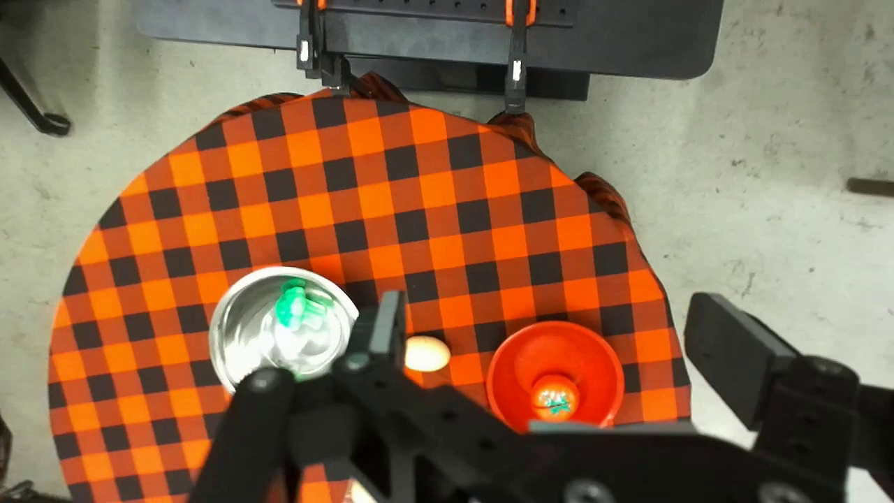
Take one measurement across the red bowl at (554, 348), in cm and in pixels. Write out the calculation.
Real size: about 16.3 cm
Edge pixels: (486, 380), (621, 370)
Size in the image = sqrt((621 - 486)^2 + (380 - 370)^2) = 135 px
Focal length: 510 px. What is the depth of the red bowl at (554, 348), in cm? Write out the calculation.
Distance = focal length * real size / size in the image = 510 * 16.3 / 135 = 61.6 cm
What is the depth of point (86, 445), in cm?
76.9
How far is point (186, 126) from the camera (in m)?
1.441
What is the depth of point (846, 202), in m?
1.316
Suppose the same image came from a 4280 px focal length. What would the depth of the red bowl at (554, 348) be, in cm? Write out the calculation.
Distance = focal length * real size / size in the image = 4280 * 16.3 / 135 = 516.8 cm
